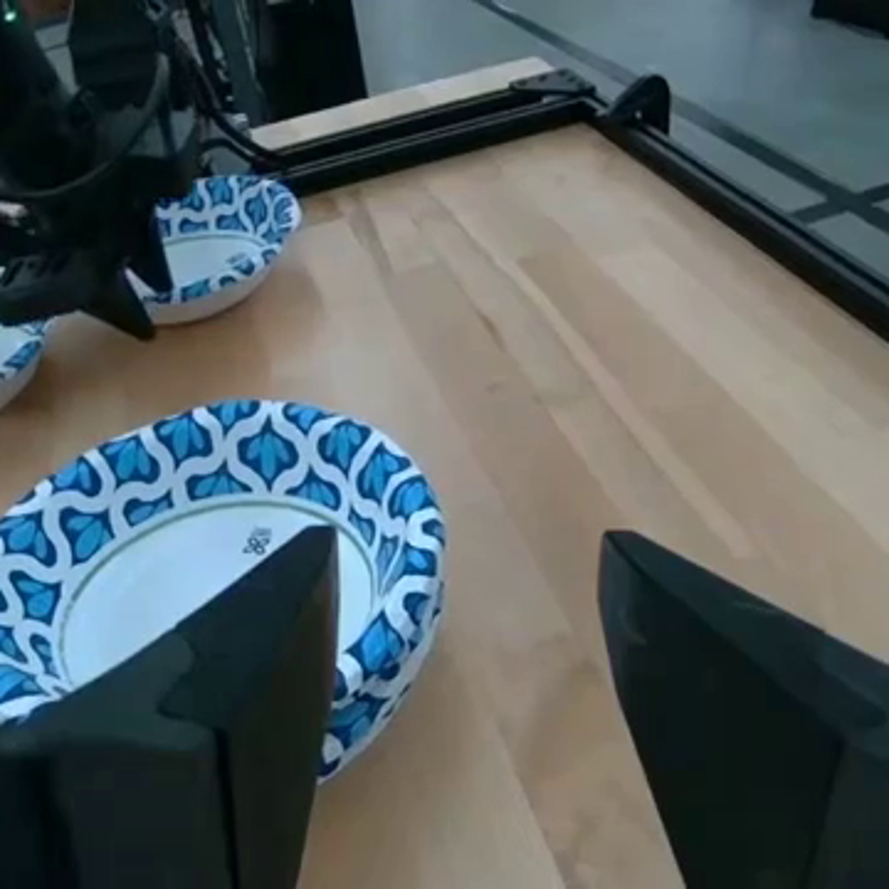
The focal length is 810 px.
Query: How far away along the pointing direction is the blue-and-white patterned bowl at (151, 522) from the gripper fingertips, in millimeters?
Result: 237 mm
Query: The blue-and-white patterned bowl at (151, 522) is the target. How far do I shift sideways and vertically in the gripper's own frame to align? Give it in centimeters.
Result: left by 12.2 cm, down by 10.8 cm
